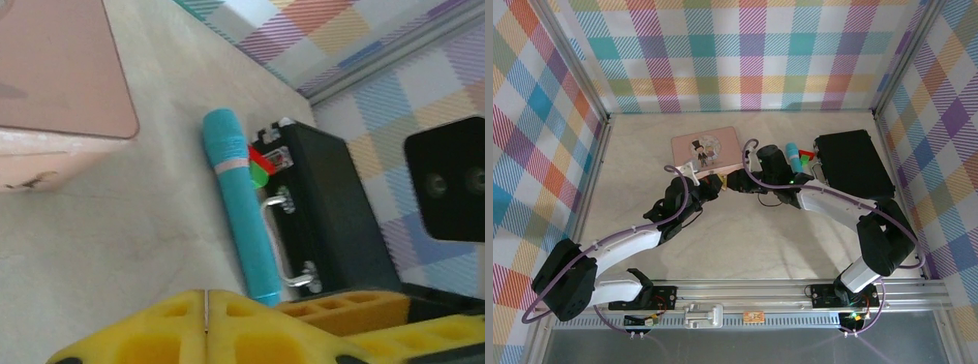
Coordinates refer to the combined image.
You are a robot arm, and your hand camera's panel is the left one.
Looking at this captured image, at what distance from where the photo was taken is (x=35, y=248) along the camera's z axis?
9.81 inches

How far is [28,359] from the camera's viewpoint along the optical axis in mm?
222

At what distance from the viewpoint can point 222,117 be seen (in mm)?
440

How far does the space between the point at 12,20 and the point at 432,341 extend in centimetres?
22.2

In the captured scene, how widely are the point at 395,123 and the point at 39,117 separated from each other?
28.45 inches

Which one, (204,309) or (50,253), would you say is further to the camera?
(50,253)

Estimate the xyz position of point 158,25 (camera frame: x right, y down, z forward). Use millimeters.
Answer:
(-102, -191, 479)

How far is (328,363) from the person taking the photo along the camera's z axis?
64 mm

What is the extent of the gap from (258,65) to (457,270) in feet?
1.520

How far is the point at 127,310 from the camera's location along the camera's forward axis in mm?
290

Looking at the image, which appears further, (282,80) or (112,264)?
(282,80)

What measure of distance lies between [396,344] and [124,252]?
0.243m

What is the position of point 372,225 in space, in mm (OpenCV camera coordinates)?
(188, 63, 616)

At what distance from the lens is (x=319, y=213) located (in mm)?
487

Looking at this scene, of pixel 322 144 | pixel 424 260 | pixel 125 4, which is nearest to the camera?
pixel 125 4

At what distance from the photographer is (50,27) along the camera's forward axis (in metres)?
0.213

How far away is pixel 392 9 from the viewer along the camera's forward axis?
0.713m

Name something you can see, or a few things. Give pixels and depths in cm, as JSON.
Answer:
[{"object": "teal tube", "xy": [242, 211], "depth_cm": 42.2}, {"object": "black case", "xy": [344, 221], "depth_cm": 52.7}]
